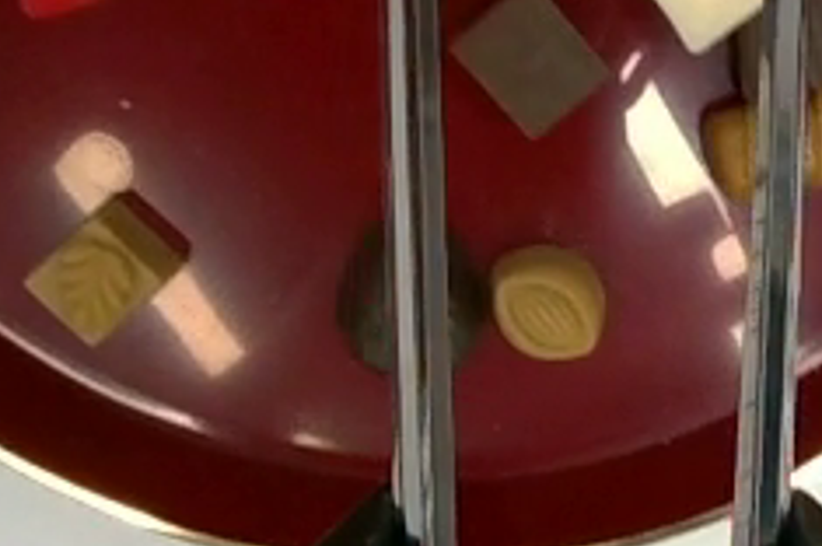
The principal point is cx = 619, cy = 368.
Camera-frame coordinates of the grey-brown square (x right, y down, z forward), in cm?
=> [-1.6, -5.8, 25.5]
What is the camera-relative position of the tan ribbed round, in cm, with the axes x right, y down, z forward?
=> [-1.4, -1.4, 27.5]
